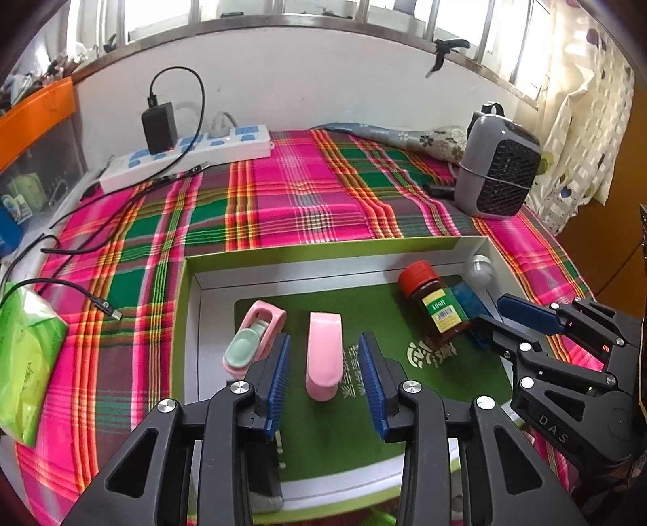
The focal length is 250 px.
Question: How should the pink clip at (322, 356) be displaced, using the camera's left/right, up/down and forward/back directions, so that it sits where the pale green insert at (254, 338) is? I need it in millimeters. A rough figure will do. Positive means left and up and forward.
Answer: [+36, +8, +4]

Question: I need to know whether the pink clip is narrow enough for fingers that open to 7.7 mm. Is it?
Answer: nope

